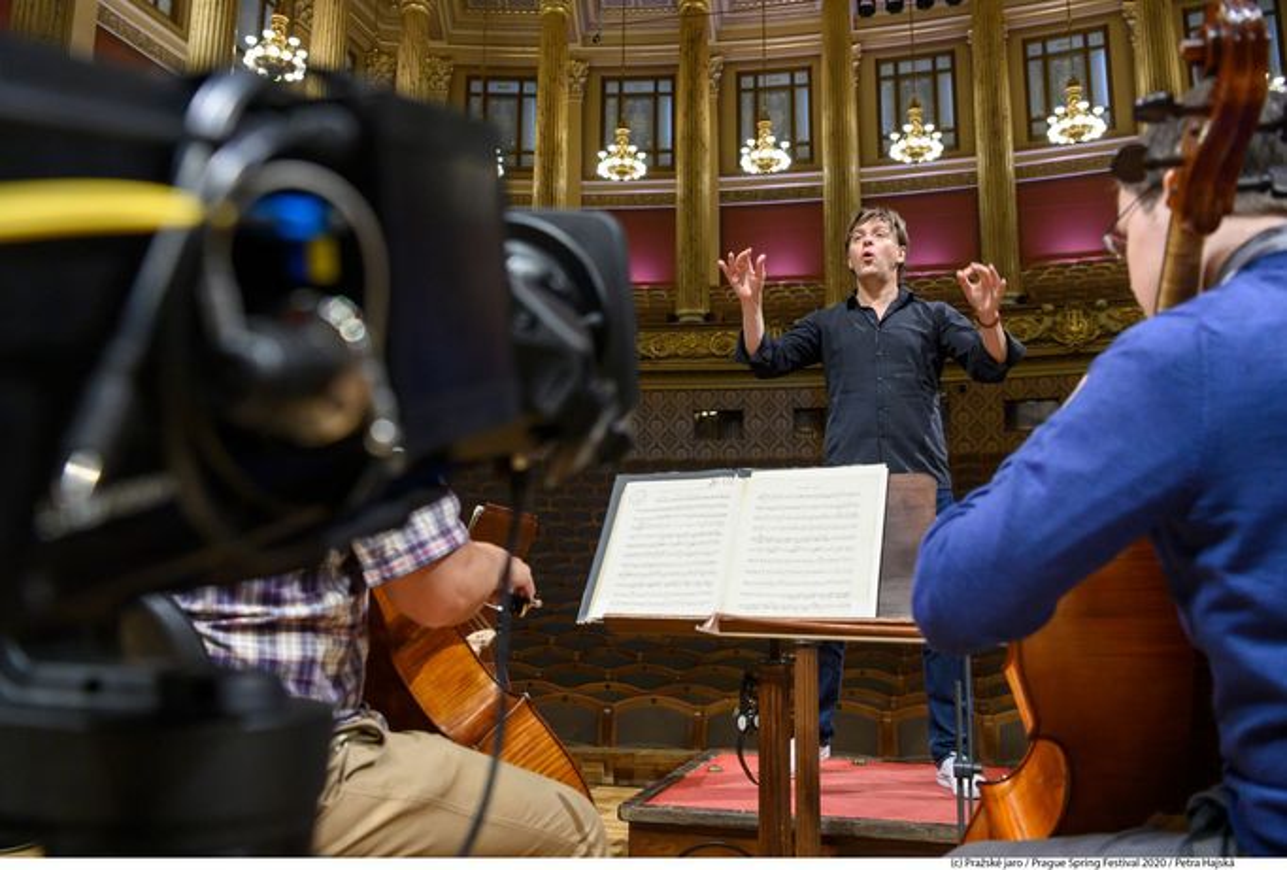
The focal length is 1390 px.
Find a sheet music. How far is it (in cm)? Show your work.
Position in the image: (808, 544)
Endpoints: (740, 614), (884, 467)
Size in the image = sqrt((884 - 740)^2 + (614 - 467)^2) = 206 px
Real size: about 37.6 cm
Depth = focal length * real size / size in the image = 1390 * 37.6 / 206 = 253.7 cm
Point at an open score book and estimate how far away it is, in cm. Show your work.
Position in the image: (740, 544)
Endpoints: (597, 559), (880, 533)
Size in the image = sqrt((880 - 597)^2 + (559 - 533)^2) = 284 px
Real size: about 53.0 cm
Depth = focal length * real size / size in the image = 1390 * 53.0 / 284 = 259.4 cm
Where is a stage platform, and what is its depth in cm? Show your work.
Position in the image: (848, 808)
Endpoints: (618, 812), (953, 808)
Size in the image = sqrt((953 - 618)^2 + (812 - 808)^2) = 335 px
Real size: about 79.7 cm
Depth = focal length * real size / size in the image = 1390 * 79.7 / 335 = 330.7 cm
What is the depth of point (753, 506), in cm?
264.6
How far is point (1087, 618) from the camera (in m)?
1.921
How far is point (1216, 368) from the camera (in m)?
1.642
